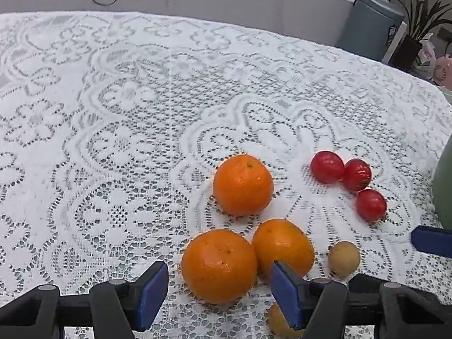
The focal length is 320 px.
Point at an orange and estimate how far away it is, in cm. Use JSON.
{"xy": [217, 262], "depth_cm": 18.4}
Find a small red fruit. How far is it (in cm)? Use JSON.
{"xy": [326, 164], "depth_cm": 28.4}
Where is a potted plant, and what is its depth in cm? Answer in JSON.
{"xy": [424, 16], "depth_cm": 144.3}
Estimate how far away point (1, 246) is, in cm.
19.0
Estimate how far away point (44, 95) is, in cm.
29.4
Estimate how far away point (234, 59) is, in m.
0.409
